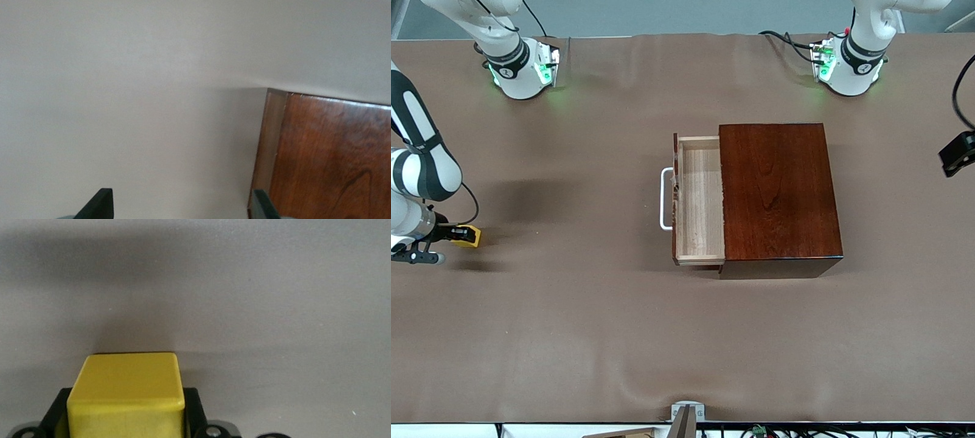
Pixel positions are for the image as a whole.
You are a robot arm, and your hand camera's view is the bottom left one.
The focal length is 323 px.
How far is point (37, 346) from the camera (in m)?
0.178
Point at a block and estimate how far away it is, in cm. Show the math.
Position in the image: (124, 419)
Opposite edges: (69, 421), (184, 417)
Size in pixels = √((184 - 69)² + (421 - 417)²) = 115 px
Real size ≈ 4.7 cm
Distance from the camera = focal length · real size / size in pixels = 323 · 4.7 / 115 = 13.2 cm
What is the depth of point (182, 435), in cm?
13.3
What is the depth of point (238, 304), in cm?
17.0
